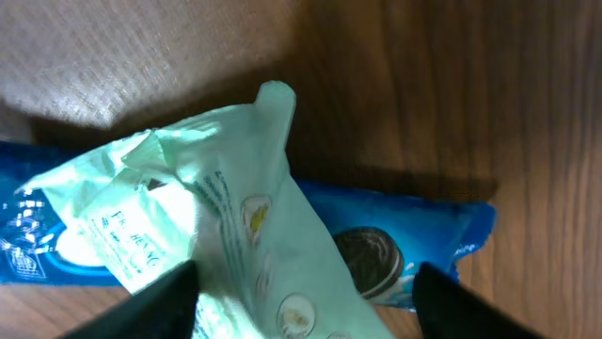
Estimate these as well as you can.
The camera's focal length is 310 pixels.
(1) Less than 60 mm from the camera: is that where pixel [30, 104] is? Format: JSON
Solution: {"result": false}
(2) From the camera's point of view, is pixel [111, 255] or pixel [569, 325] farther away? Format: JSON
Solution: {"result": "pixel [569, 325]"}
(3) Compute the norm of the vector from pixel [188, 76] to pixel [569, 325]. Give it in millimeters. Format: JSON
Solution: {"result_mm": 288}
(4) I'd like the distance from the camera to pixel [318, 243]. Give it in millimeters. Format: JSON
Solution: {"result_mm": 104}
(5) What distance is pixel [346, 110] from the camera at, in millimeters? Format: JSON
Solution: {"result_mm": 116}
